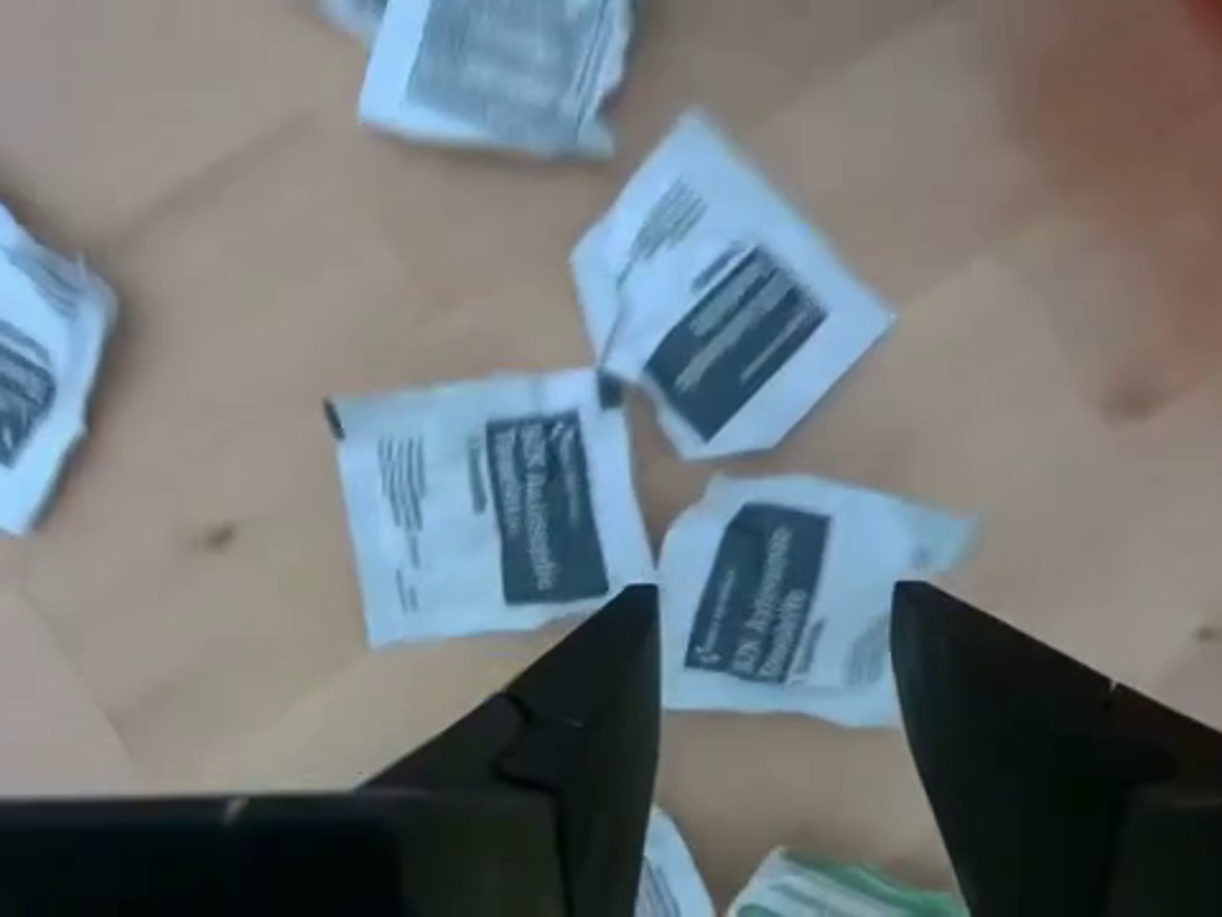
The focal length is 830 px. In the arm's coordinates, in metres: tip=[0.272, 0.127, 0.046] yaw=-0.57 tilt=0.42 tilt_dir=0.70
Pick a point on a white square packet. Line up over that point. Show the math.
White square packet: at (793, 548)
Going straight down, the gripper lands at: (717, 579)
Offset right in the image ≈ 0.014 m
Offset up in the image ≈ 0.006 m
Image right, in the arm's axes = (cos(yaw), sin(yaw)) = (cos(-0.57), sin(-0.57)) = (0.842, -0.540)
Image up, in the arm's axes = (-sin(yaw), cos(yaw)) = (0.540, 0.842)
Move = offset right × image right + offset up × image up = 0.014 × (0.842, -0.540) + 0.006 × (0.540, 0.842) = (0.015, -0.003) m
Target = tip + move = (0.272, 0.127) + (0.015, -0.003) = (0.287, 0.124) m
Distance to move = √(0.015² + (-0.003)²) = 0.015 m
Lined up to begin with (within 0.02 m)? 0.015 < 0.02, so yes
